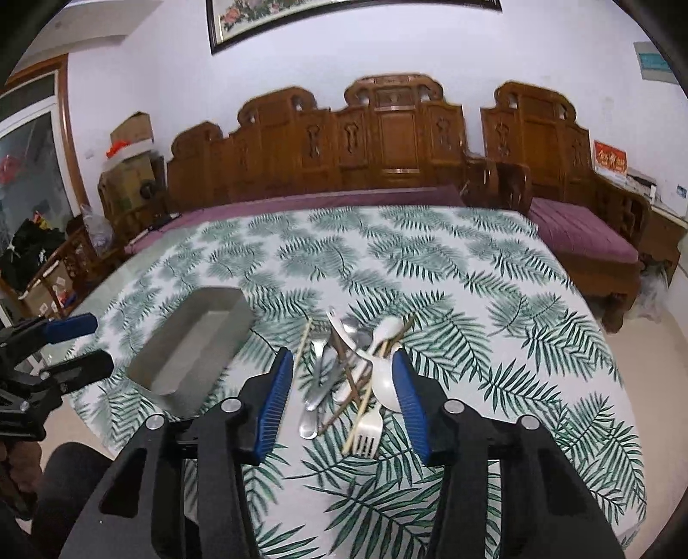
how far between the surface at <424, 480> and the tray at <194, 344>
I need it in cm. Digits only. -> 37
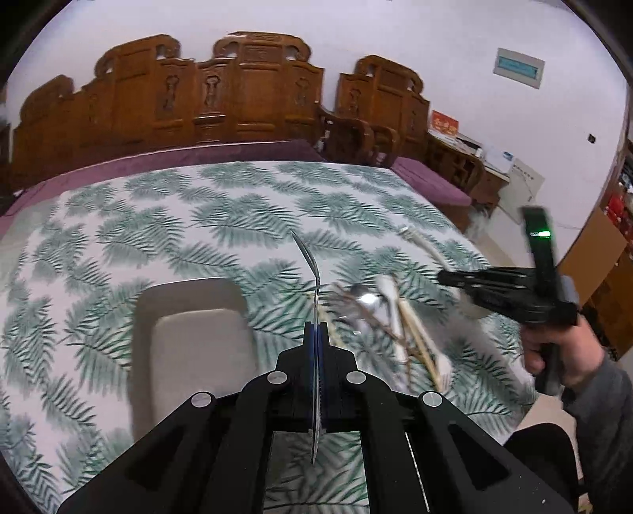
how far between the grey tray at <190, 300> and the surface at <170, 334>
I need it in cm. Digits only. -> 5
